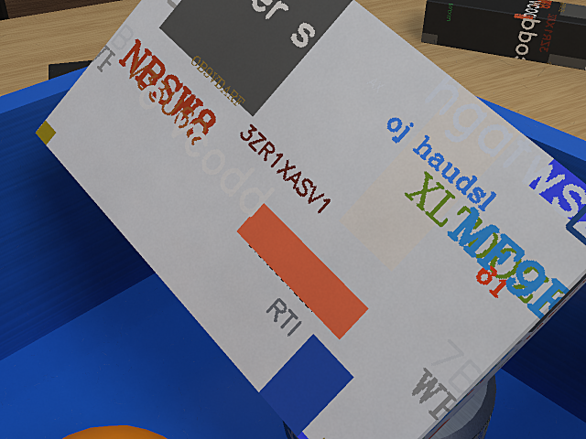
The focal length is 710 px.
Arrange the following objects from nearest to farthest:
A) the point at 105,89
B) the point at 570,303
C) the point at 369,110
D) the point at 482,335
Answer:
the point at 482,335
the point at 369,110
the point at 105,89
the point at 570,303

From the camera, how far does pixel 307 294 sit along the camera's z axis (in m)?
0.206

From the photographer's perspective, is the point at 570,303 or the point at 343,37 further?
the point at 570,303

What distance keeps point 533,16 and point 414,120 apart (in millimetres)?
428

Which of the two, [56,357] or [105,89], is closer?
[105,89]

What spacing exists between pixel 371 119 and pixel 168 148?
6.8cm

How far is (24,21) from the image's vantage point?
64.5 cm

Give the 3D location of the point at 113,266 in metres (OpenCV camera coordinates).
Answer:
(-0.089, 0.023, 0.350)

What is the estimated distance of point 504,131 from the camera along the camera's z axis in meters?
0.192

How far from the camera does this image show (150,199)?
0.230 meters

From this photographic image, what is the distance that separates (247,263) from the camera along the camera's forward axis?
21.4 cm

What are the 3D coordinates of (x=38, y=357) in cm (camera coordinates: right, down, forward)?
(-11.7, 6.3, 32.7)

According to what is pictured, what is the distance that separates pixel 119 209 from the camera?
9.21 inches

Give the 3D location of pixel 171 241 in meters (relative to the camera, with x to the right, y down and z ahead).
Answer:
(-0.038, 0.007, 0.225)

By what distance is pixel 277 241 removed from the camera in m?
0.212

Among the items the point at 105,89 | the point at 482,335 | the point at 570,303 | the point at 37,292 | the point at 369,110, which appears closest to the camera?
the point at 482,335

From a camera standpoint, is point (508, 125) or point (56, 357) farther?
point (56, 357)

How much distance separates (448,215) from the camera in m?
0.195

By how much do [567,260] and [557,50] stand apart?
45.1 cm

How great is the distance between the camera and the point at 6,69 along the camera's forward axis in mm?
566

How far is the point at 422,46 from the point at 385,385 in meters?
0.473

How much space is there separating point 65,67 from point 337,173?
0.367 m

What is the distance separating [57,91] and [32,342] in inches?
4.85
